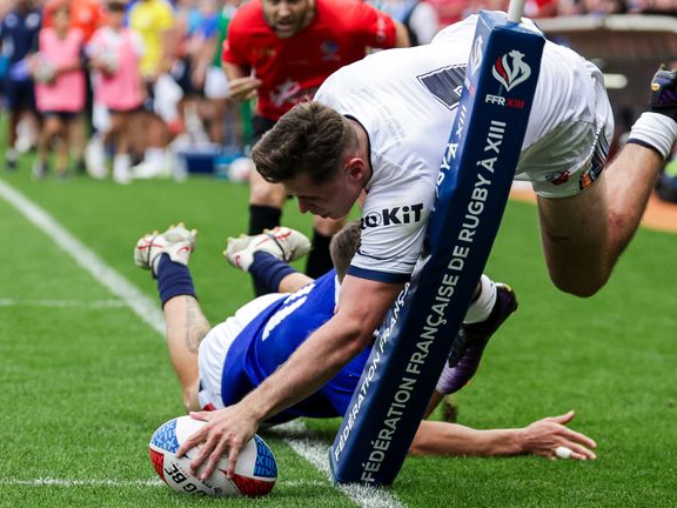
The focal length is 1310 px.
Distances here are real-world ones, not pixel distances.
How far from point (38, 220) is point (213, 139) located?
8.84m

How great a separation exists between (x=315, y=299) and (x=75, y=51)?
12.8 meters

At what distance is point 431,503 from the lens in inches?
164

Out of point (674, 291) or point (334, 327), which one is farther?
point (674, 291)

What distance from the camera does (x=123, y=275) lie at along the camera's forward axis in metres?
8.92

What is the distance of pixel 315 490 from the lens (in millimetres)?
4291

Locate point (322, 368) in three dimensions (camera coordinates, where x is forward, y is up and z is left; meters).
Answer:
(3.90, -0.34, 0.05)

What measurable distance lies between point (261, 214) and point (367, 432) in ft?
9.41

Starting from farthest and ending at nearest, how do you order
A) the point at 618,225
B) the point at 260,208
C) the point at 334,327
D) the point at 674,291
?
the point at 674,291, the point at 260,208, the point at 618,225, the point at 334,327

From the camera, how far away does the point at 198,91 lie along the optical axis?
2025 cm

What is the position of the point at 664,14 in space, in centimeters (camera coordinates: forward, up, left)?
(1824, 335, -457)

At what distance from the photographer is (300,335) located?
470 centimetres

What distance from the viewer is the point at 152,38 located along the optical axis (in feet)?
62.7

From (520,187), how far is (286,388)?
13214mm

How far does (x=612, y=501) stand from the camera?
425 cm

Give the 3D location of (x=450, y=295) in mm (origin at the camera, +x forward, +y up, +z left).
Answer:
(4025, -129, -346)

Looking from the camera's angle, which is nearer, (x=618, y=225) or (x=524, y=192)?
(x=618, y=225)

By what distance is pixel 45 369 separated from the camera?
6055mm

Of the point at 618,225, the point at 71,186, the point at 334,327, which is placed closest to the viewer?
the point at 334,327

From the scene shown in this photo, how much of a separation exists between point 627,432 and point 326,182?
82.4 inches

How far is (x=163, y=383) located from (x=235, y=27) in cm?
206

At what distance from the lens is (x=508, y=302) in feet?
16.4

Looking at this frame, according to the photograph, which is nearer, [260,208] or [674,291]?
[260,208]
